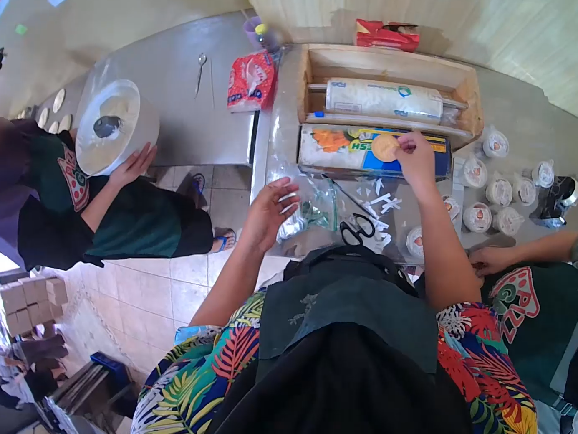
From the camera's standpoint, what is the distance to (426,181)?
392 mm

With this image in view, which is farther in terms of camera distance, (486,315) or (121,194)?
(121,194)

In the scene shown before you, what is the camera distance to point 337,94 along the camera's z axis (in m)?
0.49

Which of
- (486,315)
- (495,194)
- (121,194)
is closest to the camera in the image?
(486,315)

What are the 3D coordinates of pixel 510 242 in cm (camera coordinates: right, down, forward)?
(68.4, 8.1, 57.5)

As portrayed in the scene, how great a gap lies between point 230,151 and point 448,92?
0.62m

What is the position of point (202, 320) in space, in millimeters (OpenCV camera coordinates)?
(-152, 174, 398)

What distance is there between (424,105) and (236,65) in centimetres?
52.1

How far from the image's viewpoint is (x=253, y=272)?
426 mm

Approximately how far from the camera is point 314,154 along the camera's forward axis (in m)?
0.51

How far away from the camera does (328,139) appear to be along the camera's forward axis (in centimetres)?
51.2

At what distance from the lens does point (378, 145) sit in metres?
0.48

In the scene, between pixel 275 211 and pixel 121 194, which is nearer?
pixel 275 211

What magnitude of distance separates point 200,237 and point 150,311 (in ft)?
2.90

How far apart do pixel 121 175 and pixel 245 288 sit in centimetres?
42.6

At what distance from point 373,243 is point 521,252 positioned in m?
0.36

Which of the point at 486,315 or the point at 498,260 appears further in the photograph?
the point at 498,260

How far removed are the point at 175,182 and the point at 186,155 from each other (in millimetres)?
865

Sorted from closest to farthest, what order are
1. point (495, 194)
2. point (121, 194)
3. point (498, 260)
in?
point (498, 260) → point (495, 194) → point (121, 194)

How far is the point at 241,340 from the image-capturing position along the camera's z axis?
9.15 inches

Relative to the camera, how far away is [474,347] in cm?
20.7

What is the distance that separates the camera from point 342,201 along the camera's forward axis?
0.60 m

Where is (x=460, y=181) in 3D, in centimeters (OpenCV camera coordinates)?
(43.3, -9.2, 54.3)
